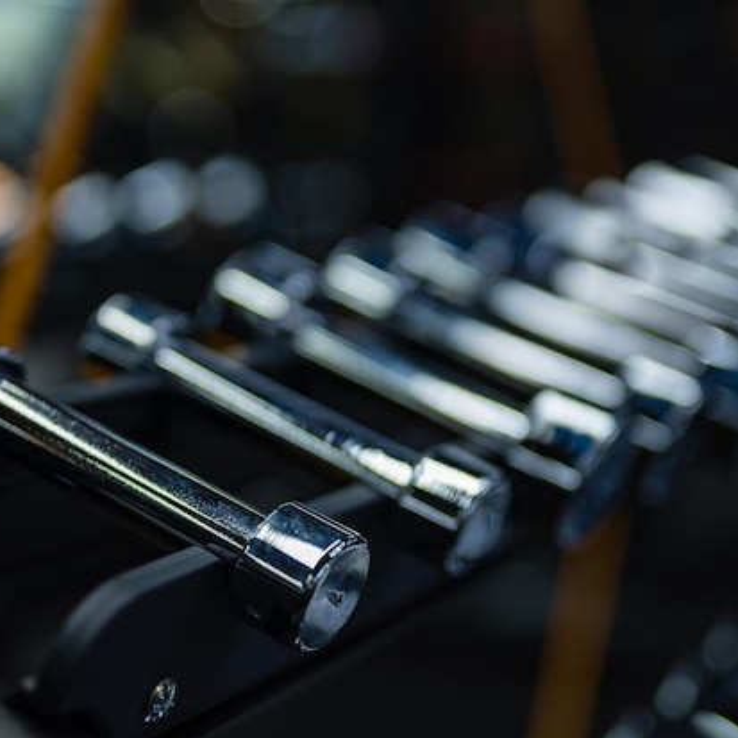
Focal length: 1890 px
Can you estimate how wide the dumbbell end cap at (302, 576) actually is (mm)? Answer in a sentence.
Answer: The dumbbell end cap at (302, 576) measures 49 mm across.
In this image, which is closer: the dumbbell end cap at (302, 576) or the blurred dumbbell at (311, 429)? Answer in a sentence.
Answer: Of the dumbbell end cap at (302, 576) and the blurred dumbbell at (311, 429), nearest the camera position is the dumbbell end cap.
What's the depth of the chrome dumbbell at (145, 485) in this frame (mm)? Answer in a sentence.
Answer: In camera coordinates, the chrome dumbbell at (145, 485) has a depth of 692 mm.
If you measured straight from the dumbbell end cap at (302, 576) to the chrome dumbbell at (145, 485) with a ruler, what would you get (mm)? Answer in a sentence.
Answer: Taking depth into account, the dumbbell end cap at (302, 576) and the chrome dumbbell at (145, 485) are 75 mm apart.
